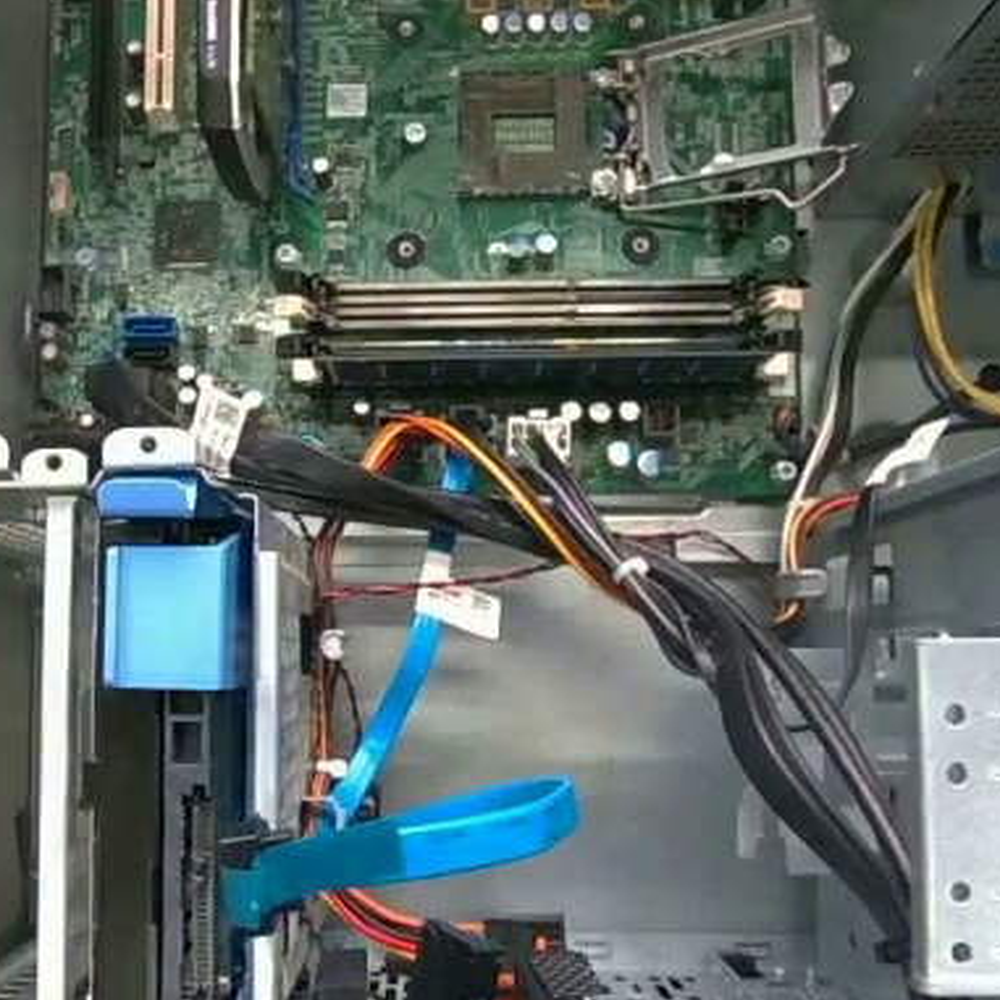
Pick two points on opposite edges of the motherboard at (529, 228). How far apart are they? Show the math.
Real span ~ 24.3 cm
Endpoints: (48, 228), (801, 228)
Span in pixels = 801 - 48 = 753 px
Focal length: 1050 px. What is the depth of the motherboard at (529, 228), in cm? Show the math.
Distance from the camera = focal length * real span / span in pixels = 1050 * 24.3 / 753 = 33.9 cm
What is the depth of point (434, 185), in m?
0.337
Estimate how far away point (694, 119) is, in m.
0.333
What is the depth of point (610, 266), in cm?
33.2
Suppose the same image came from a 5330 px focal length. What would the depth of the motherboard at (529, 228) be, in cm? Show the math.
Distance from the camera = focal length * real span / span in pixels = 5330 * 24.3 / 753 = 172.0 cm
